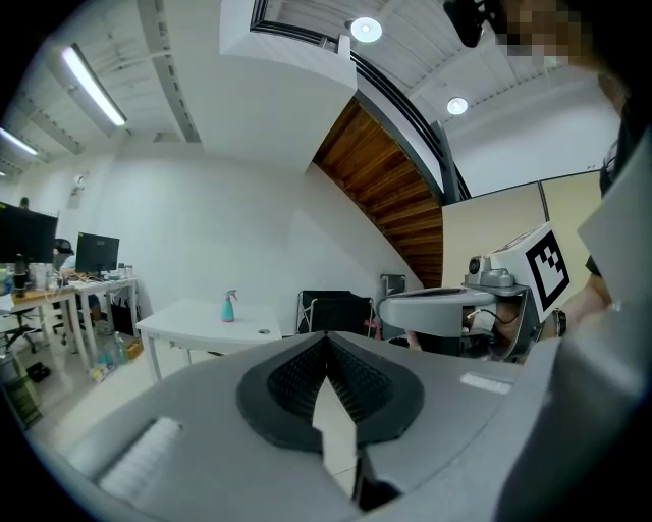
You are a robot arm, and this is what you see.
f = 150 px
> how far away is the spray bottle seen at (x=228, y=306) from the camera in this shot
[m]
0.79 m
> What's the difference between how far point (x=346, y=206) is and how far point (x=187, y=285) is from the camera in m?
0.87 m
> Tell me the distance between the spray bottle seen at (x=228, y=306) and point (x=346, y=206). [m]
2.10 m
> How far off is point (x=331, y=286) from whoever took this picture in m?
2.23 m
> Compute the norm of the vector from point (x=321, y=303) to point (x=294, y=140). [m]
1.81 m
> Kindly provide the distance between point (x=383, y=175) and point (x=187, y=285). [m]
2.81 m
> Next, the distance between point (x=331, y=286) and point (x=305, y=299). [m]
0.51 m
> Estimate depth: point (x=321, y=303). [m]
1.57 m
